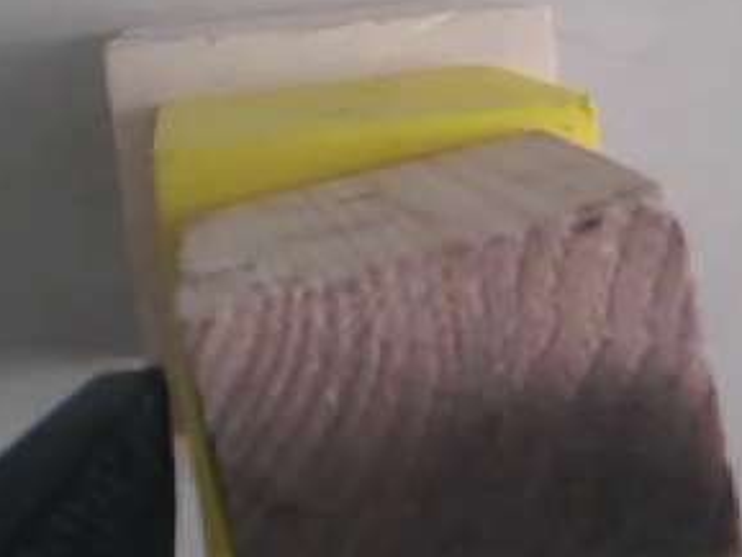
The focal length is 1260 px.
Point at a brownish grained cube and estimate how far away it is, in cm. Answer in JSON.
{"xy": [458, 388], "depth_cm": 11.6}
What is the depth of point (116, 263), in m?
0.295
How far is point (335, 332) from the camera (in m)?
0.113
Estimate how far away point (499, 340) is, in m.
0.116
